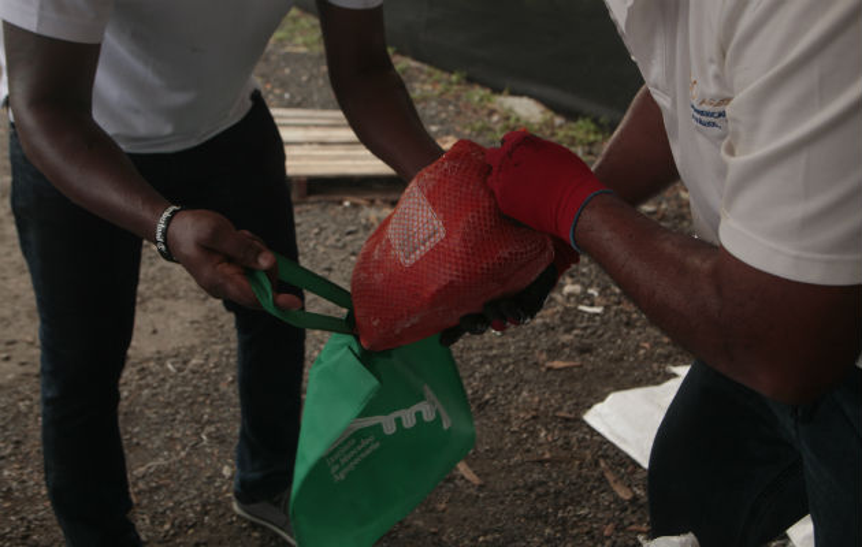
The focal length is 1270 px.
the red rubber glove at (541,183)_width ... 0.11 m
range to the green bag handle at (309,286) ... 1.70 m
